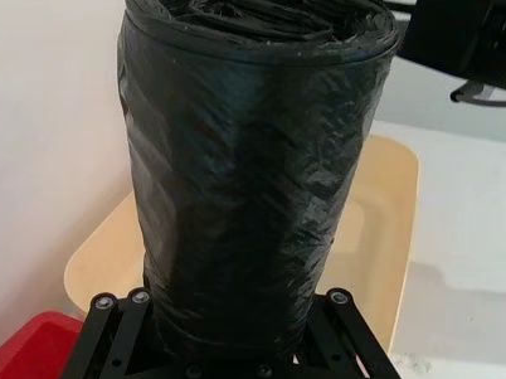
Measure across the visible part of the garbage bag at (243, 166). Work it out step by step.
Actual size ≈ 4.3 cm
Edge pixels: (130, 148), (348, 183)
Apparent size = √((348 - 130)² + (183 - 148)²) = 221 px
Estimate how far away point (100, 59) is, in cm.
43.7
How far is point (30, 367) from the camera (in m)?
0.345
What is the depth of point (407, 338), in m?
0.416
